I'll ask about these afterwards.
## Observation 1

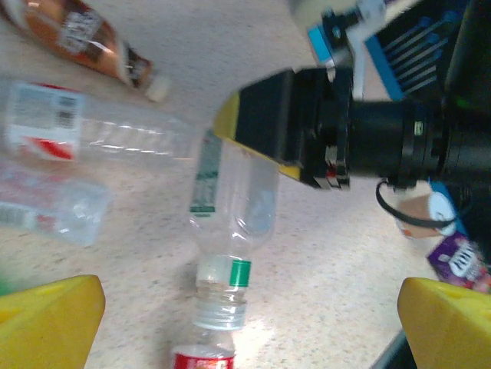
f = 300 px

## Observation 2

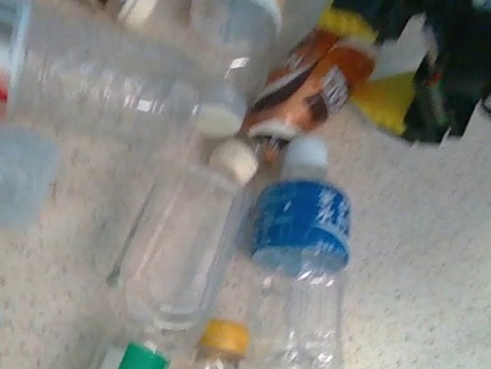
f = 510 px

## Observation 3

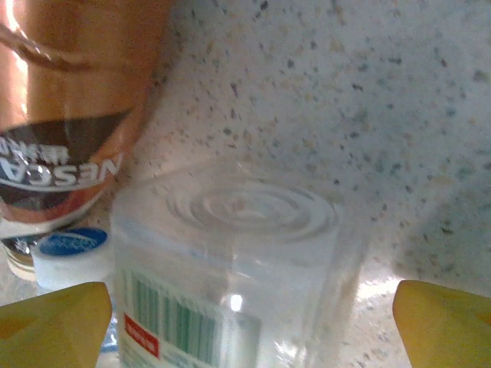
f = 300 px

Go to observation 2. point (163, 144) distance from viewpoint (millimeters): 361
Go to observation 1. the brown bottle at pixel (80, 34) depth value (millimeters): 279
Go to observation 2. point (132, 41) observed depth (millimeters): 320
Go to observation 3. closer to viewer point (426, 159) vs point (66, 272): point (426, 159)
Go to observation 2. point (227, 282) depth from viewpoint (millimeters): 347
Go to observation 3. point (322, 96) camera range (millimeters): 96
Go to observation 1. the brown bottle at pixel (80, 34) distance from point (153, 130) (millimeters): 112
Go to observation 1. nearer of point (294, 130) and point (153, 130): point (294, 130)
